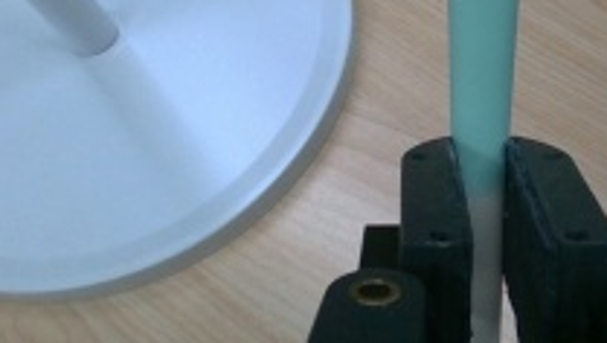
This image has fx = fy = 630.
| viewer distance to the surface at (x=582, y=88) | 22.3 cm |
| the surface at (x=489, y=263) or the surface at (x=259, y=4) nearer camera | the surface at (x=489, y=263) |
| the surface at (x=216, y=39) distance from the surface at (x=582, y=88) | 14.4 cm |
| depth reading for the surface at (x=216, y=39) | 26.0 cm |
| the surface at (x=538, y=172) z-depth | 8.6 cm |
